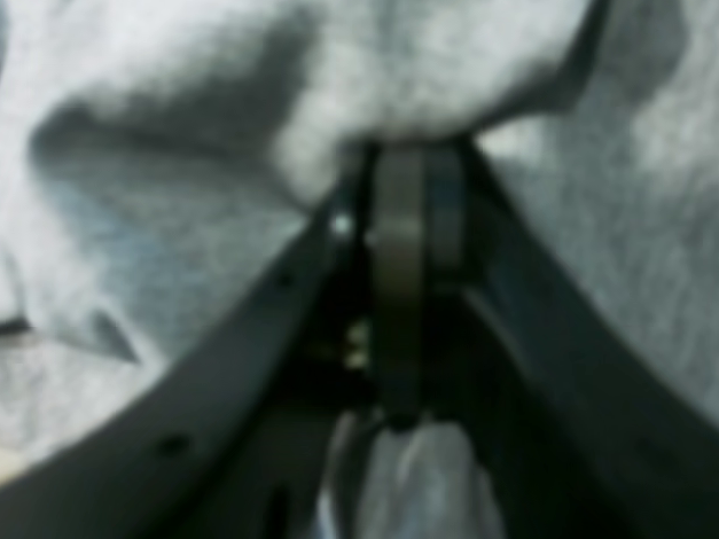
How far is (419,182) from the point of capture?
0.319 feet

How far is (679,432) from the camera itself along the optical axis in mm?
59

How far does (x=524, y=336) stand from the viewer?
7.4 cm

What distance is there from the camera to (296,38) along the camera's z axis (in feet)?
0.385

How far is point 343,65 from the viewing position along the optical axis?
11.6 cm

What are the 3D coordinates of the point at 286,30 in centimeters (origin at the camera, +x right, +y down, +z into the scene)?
(-1.4, -4.5, 11.7)

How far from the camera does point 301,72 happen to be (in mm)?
117

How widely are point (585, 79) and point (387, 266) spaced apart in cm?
5.1

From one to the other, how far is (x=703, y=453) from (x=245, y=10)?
0.342 ft

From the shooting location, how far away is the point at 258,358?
74mm

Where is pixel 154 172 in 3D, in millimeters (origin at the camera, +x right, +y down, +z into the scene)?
(-40, -19, 125)

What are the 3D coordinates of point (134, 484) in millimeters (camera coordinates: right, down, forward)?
(-19, 18, 57)

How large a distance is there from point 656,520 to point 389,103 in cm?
8.2

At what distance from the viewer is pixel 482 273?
86mm

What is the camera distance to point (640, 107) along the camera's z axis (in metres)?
0.106
